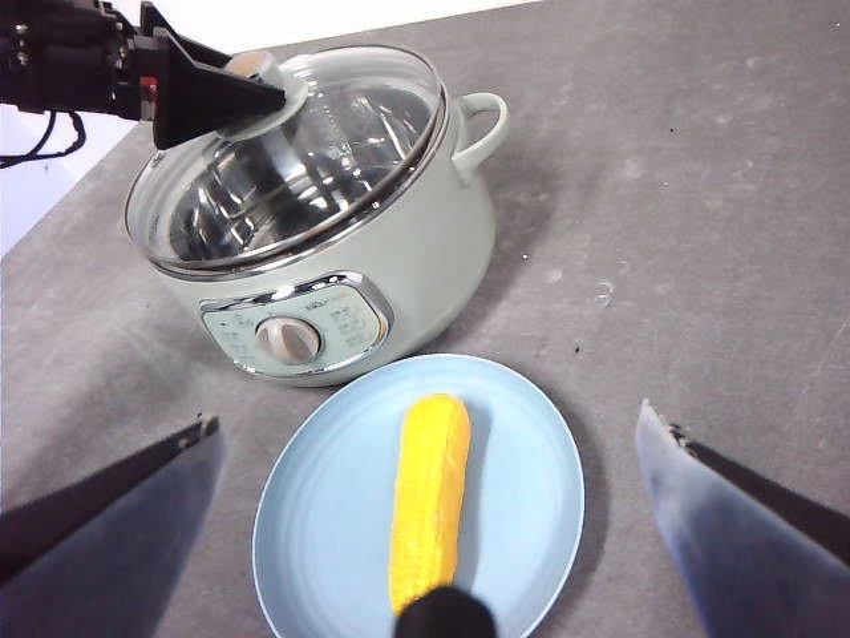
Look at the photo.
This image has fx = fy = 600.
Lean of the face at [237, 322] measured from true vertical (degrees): 11
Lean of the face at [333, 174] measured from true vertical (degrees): 25
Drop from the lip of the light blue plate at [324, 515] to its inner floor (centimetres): 1.9
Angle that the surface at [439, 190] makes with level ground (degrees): 87
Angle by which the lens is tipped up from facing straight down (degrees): 45
